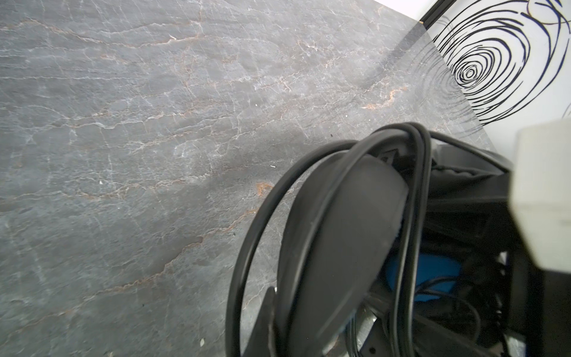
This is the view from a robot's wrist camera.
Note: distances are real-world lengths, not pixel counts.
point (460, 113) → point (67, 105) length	68 cm
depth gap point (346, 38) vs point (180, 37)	16 cm
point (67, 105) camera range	15 cm
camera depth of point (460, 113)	48 cm
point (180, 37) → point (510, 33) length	76 cm
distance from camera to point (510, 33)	50 cm
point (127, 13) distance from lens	20 cm
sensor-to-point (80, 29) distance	17 cm
